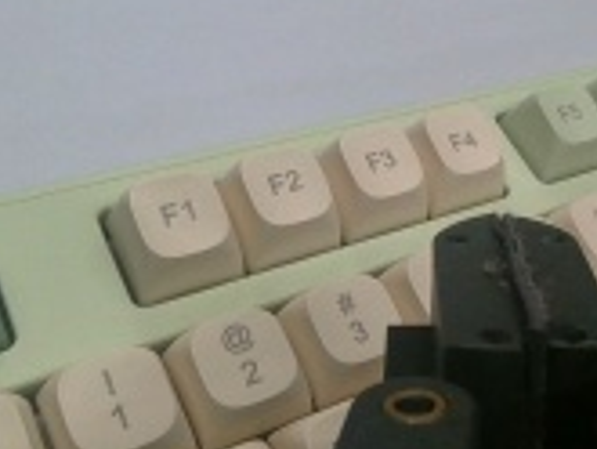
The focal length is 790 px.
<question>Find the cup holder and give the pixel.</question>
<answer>not in frame</answer>
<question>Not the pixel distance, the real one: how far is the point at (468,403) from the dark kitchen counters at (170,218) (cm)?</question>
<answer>no dark kitchen counters in this image</answer>
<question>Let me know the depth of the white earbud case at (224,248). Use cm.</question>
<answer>white earbud case not visible</answer>
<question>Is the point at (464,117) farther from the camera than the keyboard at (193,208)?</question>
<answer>yes</answer>
